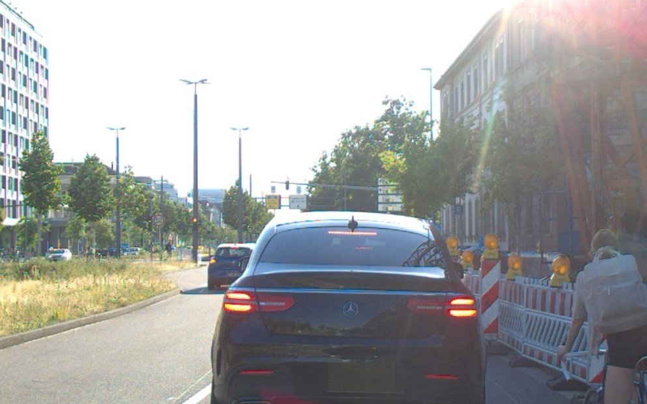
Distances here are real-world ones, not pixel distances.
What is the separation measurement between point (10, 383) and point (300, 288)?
5.35 meters

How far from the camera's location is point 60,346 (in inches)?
595

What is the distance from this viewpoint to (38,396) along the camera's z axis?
10301mm

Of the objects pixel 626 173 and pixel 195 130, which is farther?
pixel 195 130

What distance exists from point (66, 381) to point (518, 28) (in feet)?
135

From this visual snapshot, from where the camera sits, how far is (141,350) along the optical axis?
48.1 ft

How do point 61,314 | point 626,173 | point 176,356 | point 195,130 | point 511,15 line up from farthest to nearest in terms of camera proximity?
1. point 195,130
2. point 511,15
3. point 61,314
4. point 626,173
5. point 176,356

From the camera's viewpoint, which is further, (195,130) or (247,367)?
(195,130)

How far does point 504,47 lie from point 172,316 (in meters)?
34.5

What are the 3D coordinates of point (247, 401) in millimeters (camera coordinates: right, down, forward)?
(-501, 1266, 7006)

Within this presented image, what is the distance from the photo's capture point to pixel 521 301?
49.1ft

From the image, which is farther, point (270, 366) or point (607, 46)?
point (607, 46)

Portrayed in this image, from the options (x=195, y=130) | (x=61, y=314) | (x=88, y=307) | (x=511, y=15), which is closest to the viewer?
(x=61, y=314)

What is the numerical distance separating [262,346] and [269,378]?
0.68 feet

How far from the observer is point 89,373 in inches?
474

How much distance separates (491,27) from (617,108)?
36537 millimetres

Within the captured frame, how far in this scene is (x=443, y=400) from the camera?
6933 mm

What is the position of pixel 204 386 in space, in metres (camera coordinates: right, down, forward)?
(-1.24, 1.84, 11.01)

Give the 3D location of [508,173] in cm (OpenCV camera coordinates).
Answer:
(534, -78, 3030)

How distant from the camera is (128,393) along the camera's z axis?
10465mm

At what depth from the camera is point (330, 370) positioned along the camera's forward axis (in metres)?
6.96

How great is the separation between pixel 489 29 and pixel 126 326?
127 feet

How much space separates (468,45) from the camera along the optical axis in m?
59.0
